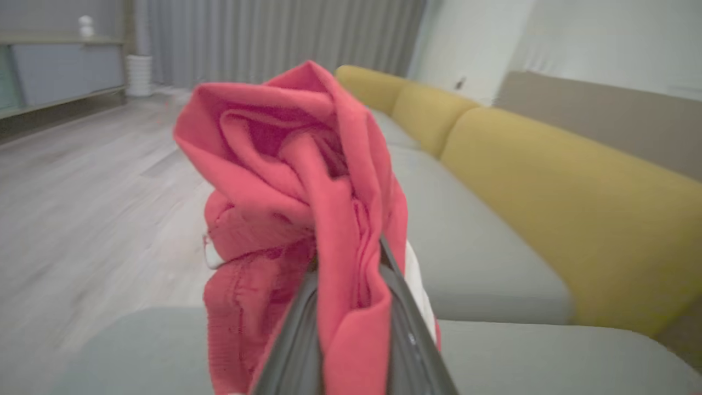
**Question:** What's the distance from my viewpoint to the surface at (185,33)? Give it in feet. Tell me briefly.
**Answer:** 9.3 ft.

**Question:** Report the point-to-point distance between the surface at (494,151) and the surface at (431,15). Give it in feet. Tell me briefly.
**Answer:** Roughly 8.2 ft in a straight line.

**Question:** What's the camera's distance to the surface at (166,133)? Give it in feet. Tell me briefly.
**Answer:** 6.1 ft or so.

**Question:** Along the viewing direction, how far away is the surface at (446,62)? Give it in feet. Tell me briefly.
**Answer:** 7.8 ft from the camera.

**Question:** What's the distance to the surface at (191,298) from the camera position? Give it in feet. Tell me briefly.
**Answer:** Depth: 2.7 ft.

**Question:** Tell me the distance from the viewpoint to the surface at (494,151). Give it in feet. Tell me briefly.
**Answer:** Roughly 3.8 ft from the viewpoint.

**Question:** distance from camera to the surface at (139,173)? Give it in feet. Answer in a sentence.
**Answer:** That's 4.4 ft.

